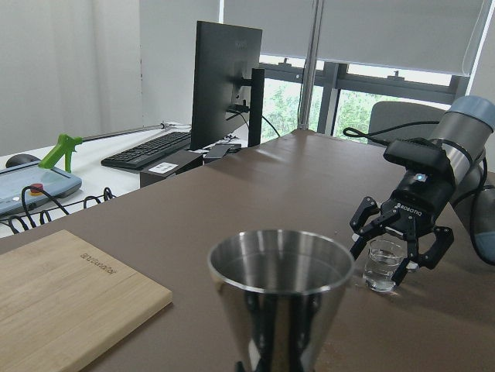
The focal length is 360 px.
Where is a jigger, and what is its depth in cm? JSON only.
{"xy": [281, 279], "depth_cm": 22.5}
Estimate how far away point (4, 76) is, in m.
2.22
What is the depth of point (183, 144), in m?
1.35
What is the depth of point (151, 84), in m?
2.32
